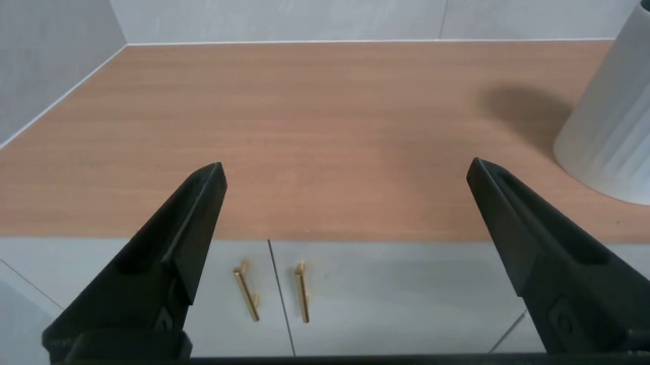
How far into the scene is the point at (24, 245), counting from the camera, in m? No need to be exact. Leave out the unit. 0.42
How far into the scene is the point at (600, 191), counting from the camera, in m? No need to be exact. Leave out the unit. 0.43
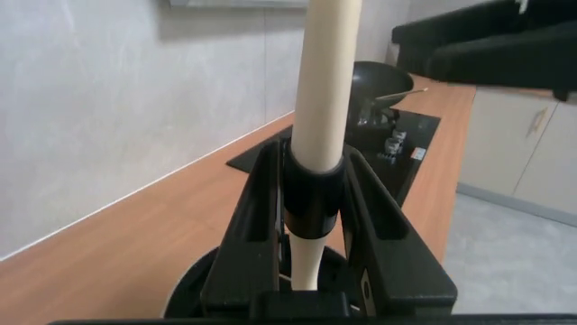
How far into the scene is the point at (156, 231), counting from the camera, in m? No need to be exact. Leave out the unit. 0.53
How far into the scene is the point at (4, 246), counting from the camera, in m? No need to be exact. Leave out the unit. 0.47
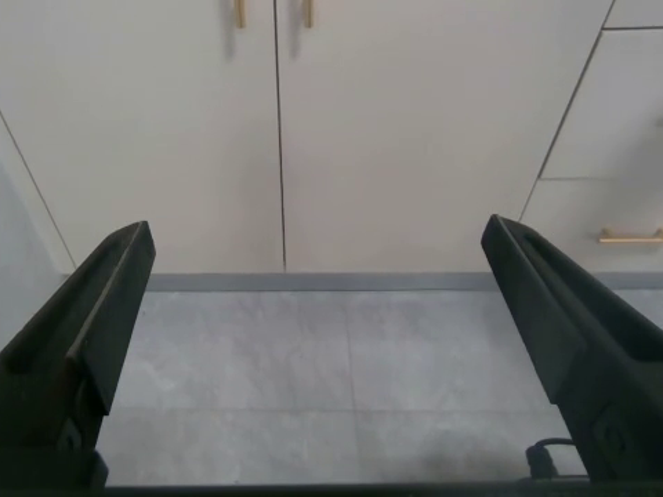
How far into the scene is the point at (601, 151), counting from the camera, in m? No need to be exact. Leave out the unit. 0.77
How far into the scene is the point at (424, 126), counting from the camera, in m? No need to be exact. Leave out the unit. 0.71
